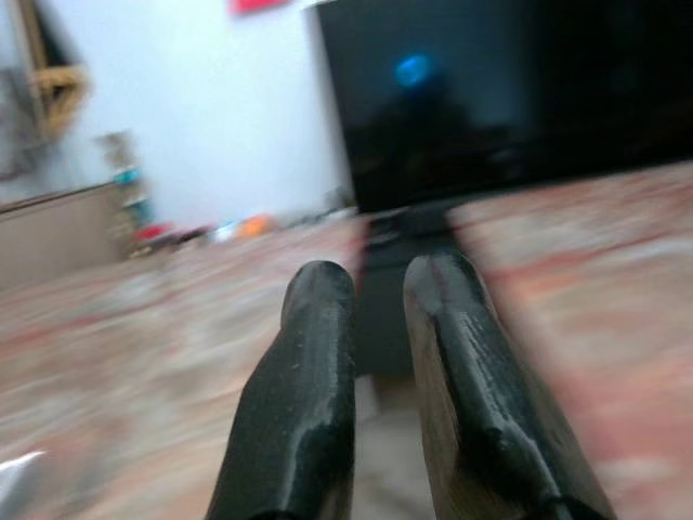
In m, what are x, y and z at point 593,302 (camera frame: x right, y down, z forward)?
(0.234, 0.041, 0.417)

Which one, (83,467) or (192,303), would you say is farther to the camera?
(192,303)

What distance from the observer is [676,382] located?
29.0 centimetres

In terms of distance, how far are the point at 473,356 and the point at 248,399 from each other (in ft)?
0.108

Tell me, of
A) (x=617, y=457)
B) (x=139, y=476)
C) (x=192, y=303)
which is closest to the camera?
(x=617, y=457)

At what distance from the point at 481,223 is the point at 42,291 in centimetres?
86.8

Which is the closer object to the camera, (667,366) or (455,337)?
(455,337)

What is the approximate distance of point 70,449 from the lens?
33.7cm

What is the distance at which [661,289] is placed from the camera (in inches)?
16.42

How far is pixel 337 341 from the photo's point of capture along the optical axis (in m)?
0.069

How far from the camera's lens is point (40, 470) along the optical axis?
318 millimetres

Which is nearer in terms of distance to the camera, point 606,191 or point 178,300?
point 178,300

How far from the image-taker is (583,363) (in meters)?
0.329

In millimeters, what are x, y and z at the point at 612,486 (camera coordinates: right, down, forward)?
(137, 118, 226)

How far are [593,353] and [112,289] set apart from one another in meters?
0.786

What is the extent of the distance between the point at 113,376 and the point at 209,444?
194mm

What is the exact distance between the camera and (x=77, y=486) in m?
0.294

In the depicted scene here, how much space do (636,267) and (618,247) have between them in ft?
0.224

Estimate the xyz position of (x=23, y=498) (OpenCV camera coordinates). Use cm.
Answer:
(-21.8, 16.0, 29.4)

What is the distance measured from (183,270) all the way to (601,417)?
0.722 metres

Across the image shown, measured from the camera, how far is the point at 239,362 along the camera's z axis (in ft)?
1.344

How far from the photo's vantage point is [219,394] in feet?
1.199

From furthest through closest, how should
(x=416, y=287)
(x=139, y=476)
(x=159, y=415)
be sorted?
1. (x=159, y=415)
2. (x=139, y=476)
3. (x=416, y=287)
